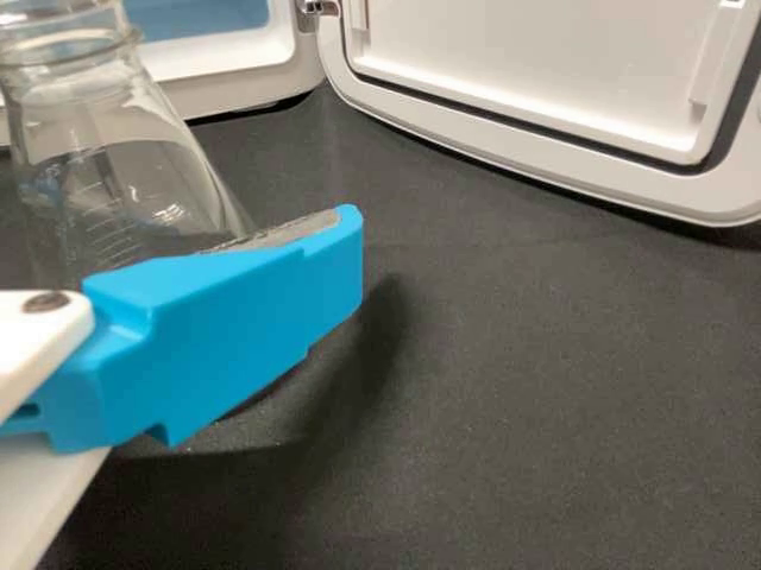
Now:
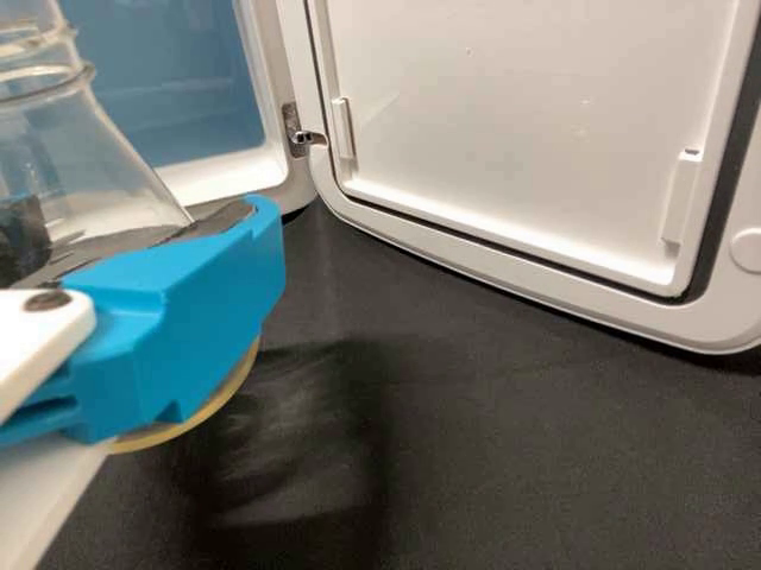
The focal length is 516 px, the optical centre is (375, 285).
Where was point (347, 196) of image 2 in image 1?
[356, 74]
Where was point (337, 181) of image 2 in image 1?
[346, 57]
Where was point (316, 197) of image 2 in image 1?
[324, 80]
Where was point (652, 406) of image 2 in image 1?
[655, 275]
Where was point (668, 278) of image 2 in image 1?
[690, 144]
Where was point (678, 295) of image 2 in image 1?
[697, 162]
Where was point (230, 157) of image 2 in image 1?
[231, 36]
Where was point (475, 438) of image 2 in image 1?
[477, 296]
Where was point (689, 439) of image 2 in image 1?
[690, 303]
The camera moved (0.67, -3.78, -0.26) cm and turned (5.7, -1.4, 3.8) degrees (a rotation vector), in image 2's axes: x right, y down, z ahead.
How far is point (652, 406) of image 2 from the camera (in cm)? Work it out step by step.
Same point in image 1: (655, 275)
Lens distortion: small
Without the rotation = (655, 275) rotated by (-5.7, 1.4, -3.8) degrees = (672, 307)
Shift in y = 307 − 406 = -99 px
Pixels from centre = 307 − 285 = 22 px
Depth = (focal length × move down − pixels from centre × move ahead) / shift = (516 × (-3.78) − 22 × (-0.26)) / (-99) = (-1950.48 − (-5.72)) / (-99) = -1944.76 / (-99) = 19.6 cm
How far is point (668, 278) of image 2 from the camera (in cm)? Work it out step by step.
Same point in image 1: (690, 144)
Lens distortion: small
Without the rotation = (690, 144) rotated by (-5.7, 1.4, -3.8) degrees = (691, 176)
Shift in y = 176 − 278 = -102 px
Pixels from centre = 176 − 285 = -109 px
Depth = (focal length × move down − pixels from centre × move ahead) / shift = (516 × (-3.78) − (-109) × (-0.26)) / (-102) = (-1950.48 − 28.34) / (-102) = -1978.82 / (-102) = 19.4 cm
